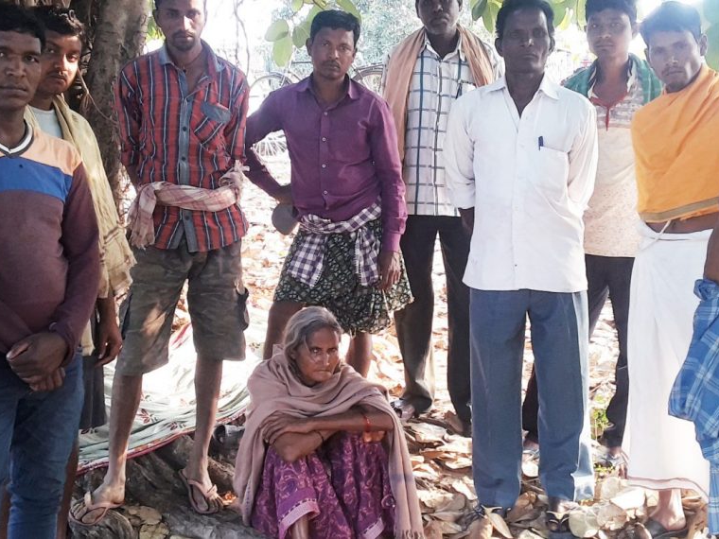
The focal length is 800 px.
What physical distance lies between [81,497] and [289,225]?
62.0 inches

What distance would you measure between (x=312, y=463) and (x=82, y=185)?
1.26m

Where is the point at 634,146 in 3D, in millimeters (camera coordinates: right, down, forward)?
(1153, -520, 3460)

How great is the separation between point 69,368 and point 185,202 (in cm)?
101

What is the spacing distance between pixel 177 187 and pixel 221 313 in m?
0.58

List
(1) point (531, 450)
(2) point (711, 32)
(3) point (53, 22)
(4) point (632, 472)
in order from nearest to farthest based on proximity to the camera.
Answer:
(2) point (711, 32) < (3) point (53, 22) < (4) point (632, 472) < (1) point (531, 450)

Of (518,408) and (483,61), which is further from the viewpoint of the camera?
(483,61)

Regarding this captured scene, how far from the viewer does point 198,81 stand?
3338 mm

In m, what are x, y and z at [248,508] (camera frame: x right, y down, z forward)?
(-0.41, 0.88, 2.92)

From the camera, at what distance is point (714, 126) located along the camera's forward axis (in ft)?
10.3

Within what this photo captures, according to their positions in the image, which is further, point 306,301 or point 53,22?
point 306,301

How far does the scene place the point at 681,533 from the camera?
11.2 feet

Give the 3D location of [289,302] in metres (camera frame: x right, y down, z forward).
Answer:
(-0.33, 0.15, 3.74)

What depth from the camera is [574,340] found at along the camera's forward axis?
3.24 meters

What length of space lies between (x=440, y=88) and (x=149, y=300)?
73.6 inches

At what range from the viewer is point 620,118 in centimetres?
379

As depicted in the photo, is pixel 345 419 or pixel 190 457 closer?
pixel 345 419

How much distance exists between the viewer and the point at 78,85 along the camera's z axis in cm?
360

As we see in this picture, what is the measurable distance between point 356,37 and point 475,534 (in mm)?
2219

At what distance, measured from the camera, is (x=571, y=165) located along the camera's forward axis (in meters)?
3.23

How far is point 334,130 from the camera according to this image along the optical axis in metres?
3.65

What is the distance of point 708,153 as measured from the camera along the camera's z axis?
316 centimetres

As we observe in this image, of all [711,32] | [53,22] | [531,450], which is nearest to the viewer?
[711,32]
